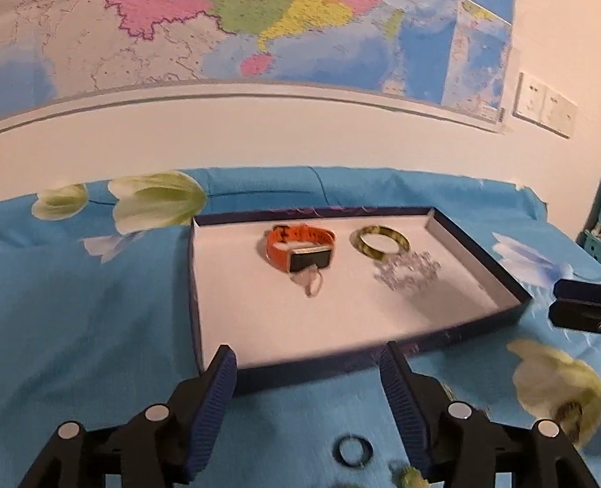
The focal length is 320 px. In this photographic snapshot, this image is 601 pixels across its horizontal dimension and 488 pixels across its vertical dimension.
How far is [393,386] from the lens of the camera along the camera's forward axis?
0.320 feet

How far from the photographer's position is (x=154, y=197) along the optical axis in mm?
359

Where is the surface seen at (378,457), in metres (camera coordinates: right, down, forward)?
(0.046, 0.124, 0.152)

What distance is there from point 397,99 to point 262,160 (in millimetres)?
206

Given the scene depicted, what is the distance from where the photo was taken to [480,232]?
40.9 cm

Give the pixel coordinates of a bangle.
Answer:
(380, 242)

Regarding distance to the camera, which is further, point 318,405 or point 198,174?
point 198,174

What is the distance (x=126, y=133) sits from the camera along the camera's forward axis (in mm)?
329

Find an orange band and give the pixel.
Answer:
(299, 248)

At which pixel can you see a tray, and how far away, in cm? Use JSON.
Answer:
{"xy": [222, 329], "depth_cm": 22.5}

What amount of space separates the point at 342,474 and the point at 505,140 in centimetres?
59.4

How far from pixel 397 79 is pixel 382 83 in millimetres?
24

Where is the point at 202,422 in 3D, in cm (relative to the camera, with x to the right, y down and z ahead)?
(-2.7, 4.8, 7.5)

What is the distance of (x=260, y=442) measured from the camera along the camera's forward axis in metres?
0.156

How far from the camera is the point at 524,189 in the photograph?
0.546 m

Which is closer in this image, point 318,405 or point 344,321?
point 318,405

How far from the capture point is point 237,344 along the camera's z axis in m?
0.215

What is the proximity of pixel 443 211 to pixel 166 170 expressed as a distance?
0.414 m

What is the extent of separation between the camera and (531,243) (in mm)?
413

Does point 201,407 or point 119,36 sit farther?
point 119,36
